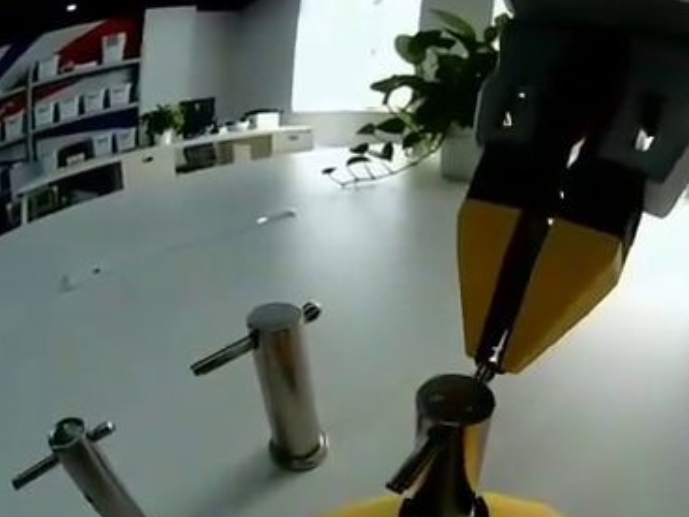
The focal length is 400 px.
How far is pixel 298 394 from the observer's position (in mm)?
134

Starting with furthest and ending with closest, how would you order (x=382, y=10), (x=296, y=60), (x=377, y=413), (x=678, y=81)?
1. (x=296, y=60)
2. (x=382, y=10)
3. (x=377, y=413)
4. (x=678, y=81)

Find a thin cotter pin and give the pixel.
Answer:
(410,467)

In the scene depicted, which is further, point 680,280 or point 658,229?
point 658,229

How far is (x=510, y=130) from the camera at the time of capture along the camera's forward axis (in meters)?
0.12

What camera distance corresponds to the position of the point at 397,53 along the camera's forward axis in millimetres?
768

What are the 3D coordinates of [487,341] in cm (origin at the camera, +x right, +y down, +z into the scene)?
(4.0, 2.3, 10.6)

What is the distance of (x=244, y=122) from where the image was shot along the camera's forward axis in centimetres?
370.2

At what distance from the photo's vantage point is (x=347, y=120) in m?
3.73

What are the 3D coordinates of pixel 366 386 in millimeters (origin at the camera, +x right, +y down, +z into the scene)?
(10, 64, 191)

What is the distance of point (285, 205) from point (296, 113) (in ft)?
13.41

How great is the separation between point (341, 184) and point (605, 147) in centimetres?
59.7

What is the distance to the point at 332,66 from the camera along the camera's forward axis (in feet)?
12.36

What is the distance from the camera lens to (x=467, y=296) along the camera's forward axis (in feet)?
0.36

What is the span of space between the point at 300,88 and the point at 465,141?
3.95m

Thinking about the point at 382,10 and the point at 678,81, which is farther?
the point at 382,10

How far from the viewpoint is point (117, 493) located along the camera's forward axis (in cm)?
8.7

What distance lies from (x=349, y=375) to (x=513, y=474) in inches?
3.83
